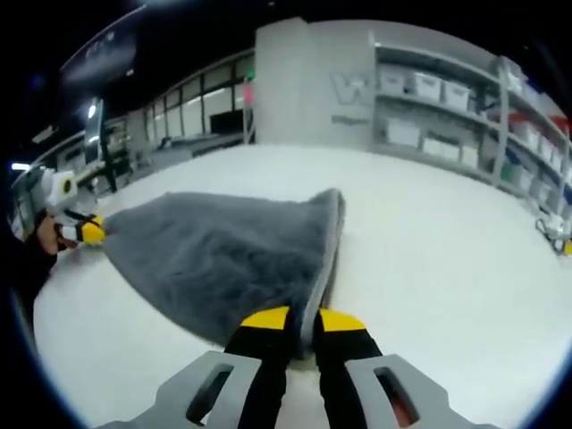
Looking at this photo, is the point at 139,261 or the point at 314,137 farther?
the point at 314,137

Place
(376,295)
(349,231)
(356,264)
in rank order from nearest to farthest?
(376,295) < (356,264) < (349,231)

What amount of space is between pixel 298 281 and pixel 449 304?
0.15 metres

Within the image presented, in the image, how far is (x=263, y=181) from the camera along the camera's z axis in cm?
41.1

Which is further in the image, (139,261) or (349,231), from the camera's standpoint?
(349,231)

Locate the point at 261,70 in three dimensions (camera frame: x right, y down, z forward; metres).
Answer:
(-0.521, -2.245, 2.082)

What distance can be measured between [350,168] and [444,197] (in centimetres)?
27.8

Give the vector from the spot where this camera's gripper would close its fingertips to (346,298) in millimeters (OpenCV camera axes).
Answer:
(30, 9, 21)

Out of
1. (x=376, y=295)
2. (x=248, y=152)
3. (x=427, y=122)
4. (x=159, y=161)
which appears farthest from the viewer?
(x=159, y=161)

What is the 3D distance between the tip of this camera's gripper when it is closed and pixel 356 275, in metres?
0.06

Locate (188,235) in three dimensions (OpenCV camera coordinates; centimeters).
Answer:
(-11.6, 1.3, 18.0)

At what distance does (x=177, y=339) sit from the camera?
106mm

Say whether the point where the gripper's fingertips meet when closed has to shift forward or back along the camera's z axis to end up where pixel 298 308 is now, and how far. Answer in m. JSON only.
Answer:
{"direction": "back", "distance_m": 0.023}

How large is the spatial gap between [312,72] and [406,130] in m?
1.46

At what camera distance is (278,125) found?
2.48m

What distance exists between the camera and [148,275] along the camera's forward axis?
0.14 m

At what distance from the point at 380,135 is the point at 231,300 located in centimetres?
230.7

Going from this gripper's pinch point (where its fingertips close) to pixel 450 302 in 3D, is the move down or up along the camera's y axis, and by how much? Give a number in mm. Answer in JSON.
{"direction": "down", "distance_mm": 21}

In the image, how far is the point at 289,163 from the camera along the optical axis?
1.858ft

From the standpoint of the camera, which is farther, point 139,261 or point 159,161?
point 159,161

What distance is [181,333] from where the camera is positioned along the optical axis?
11.1cm

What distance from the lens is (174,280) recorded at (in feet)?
0.45

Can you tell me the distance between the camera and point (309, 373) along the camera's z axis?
0.09 metres

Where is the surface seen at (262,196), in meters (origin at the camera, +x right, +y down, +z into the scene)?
(-0.062, -0.049, 0.336)

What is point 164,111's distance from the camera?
3.92 metres

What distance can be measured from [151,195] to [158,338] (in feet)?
1.37

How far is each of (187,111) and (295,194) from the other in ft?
17.30
